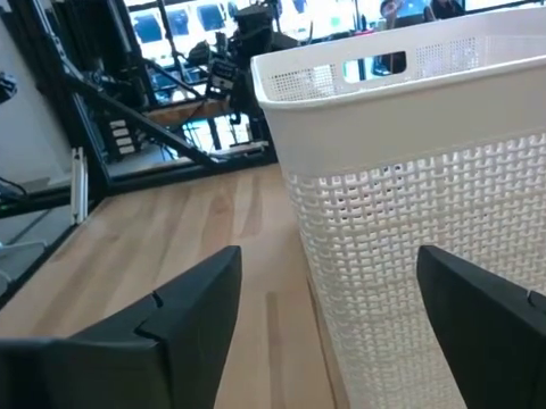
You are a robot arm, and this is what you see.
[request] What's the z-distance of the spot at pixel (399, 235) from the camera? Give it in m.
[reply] 0.146
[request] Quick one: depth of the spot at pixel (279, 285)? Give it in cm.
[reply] 38.8
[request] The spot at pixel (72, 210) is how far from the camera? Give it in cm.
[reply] 70.2
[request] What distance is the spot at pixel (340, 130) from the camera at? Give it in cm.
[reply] 12.5
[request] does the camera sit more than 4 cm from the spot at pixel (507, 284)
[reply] yes
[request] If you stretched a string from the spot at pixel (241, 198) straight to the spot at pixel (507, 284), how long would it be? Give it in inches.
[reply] 22.4
